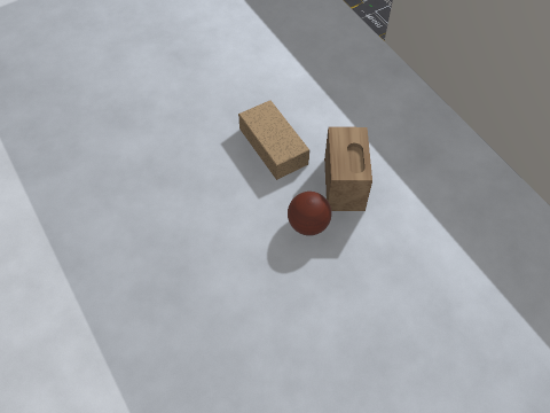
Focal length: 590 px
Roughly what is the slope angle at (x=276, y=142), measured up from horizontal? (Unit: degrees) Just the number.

0

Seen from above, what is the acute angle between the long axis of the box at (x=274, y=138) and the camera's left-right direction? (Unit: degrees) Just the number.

59

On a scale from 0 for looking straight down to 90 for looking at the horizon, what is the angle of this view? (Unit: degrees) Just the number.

33

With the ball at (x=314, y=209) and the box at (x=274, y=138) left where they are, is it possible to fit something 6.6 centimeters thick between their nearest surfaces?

no

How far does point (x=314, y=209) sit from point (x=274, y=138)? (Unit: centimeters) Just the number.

10.6

